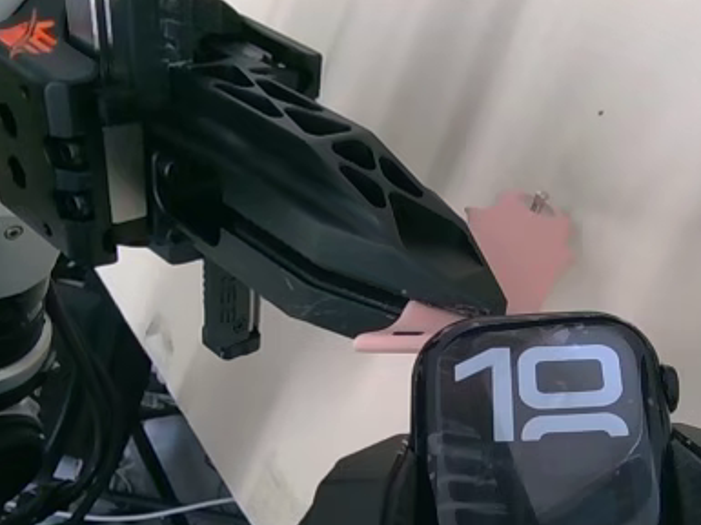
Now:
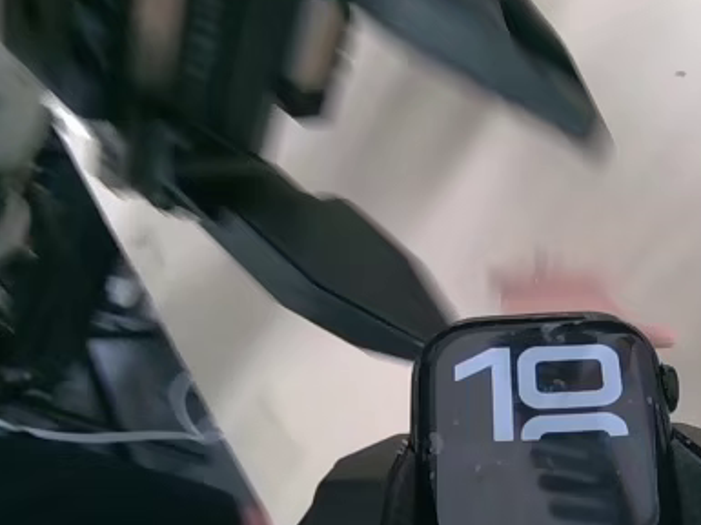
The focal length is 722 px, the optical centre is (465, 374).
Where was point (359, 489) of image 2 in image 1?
on the gripper
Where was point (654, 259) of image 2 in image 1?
[626, 288]
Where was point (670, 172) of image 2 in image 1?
[631, 198]
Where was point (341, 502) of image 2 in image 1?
on the gripper
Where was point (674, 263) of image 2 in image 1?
[646, 289]
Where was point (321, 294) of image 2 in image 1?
moved
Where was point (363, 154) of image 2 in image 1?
hidden
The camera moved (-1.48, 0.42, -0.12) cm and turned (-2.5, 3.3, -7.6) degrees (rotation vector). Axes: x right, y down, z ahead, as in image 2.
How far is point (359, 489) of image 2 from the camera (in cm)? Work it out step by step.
In image 1: it moves with the camera, so can't triangulate
Depth by eye ≈ 8.3 cm
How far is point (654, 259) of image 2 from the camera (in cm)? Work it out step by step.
In image 1: (626, 288)
Lens distortion: small
Without the rotation = (626, 288) rotated by (2.5, -3.3, 7.6) degrees = (596, 276)
Parallax in x = 596 − 654 = -58 px
Pixels from centre = 596 − 465 = 131 px
Depth = (focal length × move right − pixels from centre × move ahead) ÷ parallax = (722 × (-1.48) − 131 × (-0.12)) ÷ (-58) = (-1068.56 − (-15.72)) ÷ (-58) = -1052.84 ÷ (-58) = 18.2 cm
